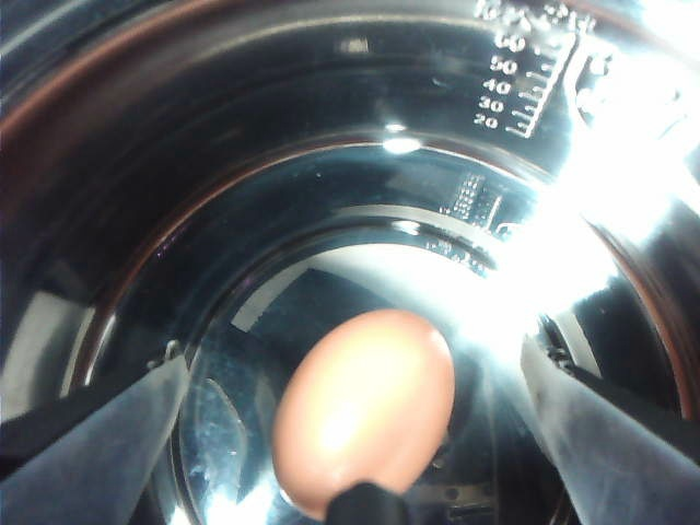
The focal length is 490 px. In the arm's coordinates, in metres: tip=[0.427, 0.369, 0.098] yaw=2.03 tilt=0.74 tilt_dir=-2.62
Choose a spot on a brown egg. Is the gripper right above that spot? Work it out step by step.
Brown egg: at (366, 410)
Spot straight below the gripper: (358, 356)
Offset right in the picture: about 0.003 m
Offset up in the picture: about -0.016 m
Picture right, in the arm's axes = (cos(yaw), sin(yaw)) = (cos(2.03), sin(2.03)) = (-0.443, 0.896)
Picture up, in the arm's axes = (-sin(yaw), cos(yaw)) = (-0.896, -0.443)
Move = offset right * picture right + offset up * picture up = 0.003 * (-0.443, 0.896) + (-0.016) * (-0.896, -0.443) = (0.013, 0.010) m
Target = tip + move = (0.427, 0.369) + (0.013, 0.010) = (0.440, 0.379) m
Distance to move = sqrt(0.013^2 + 0.010^2) = 0.016 m
Lined up (within 0.02 m)? 0.016 < 0.02, so yes
